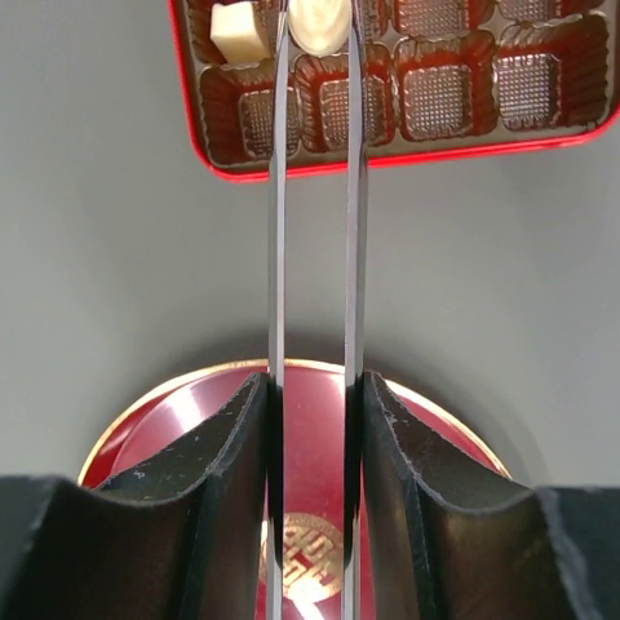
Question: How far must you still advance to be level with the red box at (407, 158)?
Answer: Close to 10.5 centimetres.

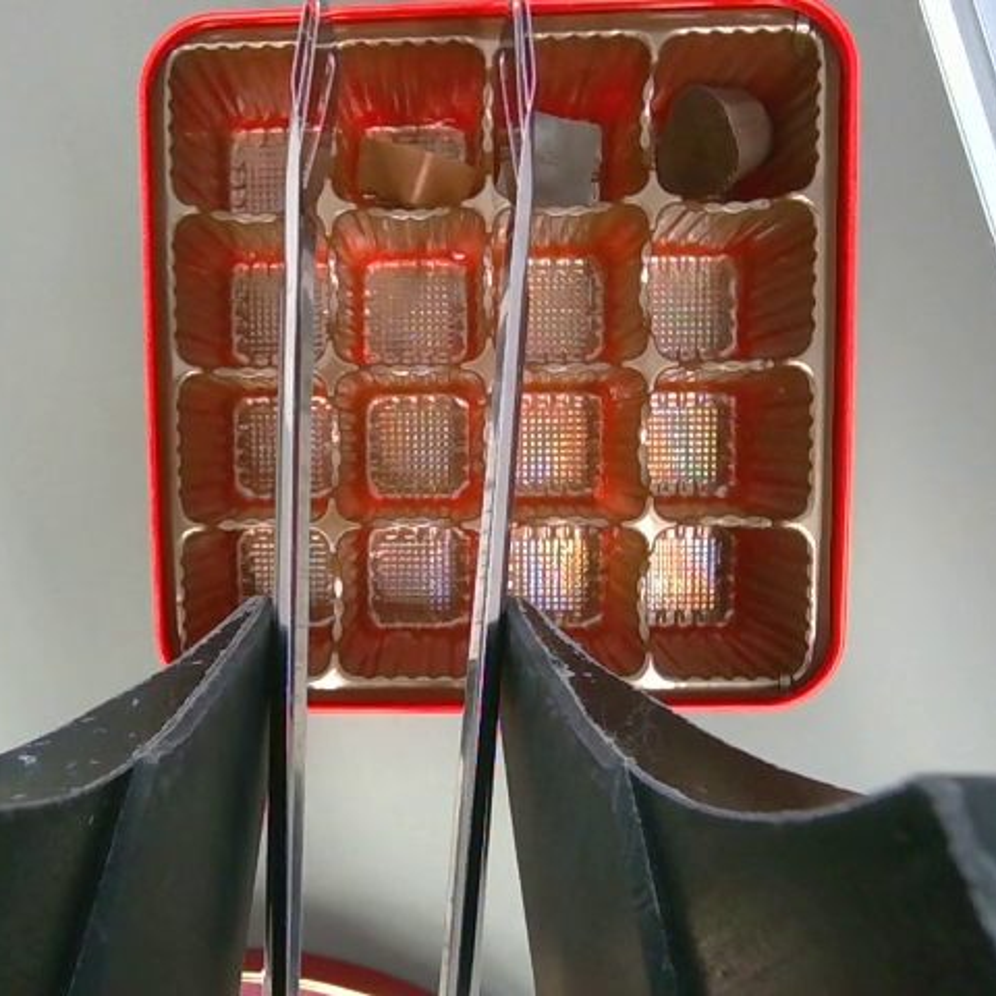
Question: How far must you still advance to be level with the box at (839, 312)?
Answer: Close to 8.8 centimetres.

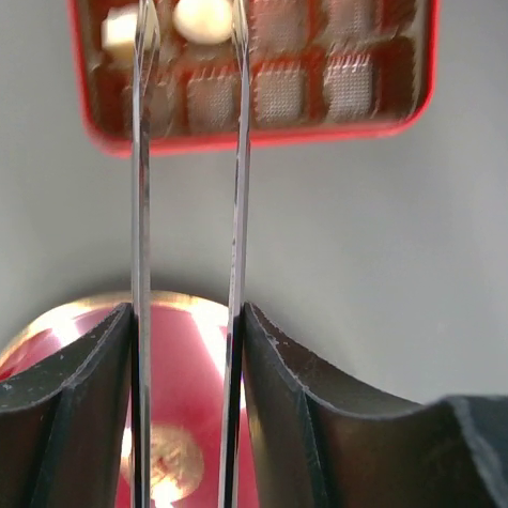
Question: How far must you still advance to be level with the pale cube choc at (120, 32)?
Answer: Close to 16.4 centimetres.

